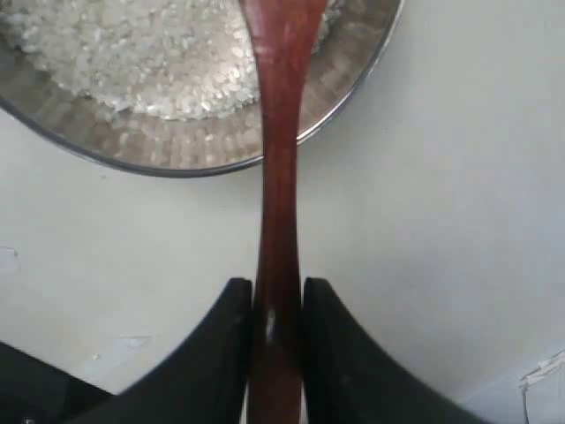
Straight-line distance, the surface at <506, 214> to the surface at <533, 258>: 6.7 cm.
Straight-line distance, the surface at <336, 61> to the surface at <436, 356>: 32.7 cm.
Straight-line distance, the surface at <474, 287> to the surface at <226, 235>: 21.6 cm.
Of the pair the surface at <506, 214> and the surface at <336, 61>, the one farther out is the surface at <506, 214>.
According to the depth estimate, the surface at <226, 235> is 26.1 cm from the camera.
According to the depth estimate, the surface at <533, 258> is 35.1 cm from the camera.
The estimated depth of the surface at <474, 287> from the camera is 35.4 cm.
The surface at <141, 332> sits 28.9 cm from the camera.
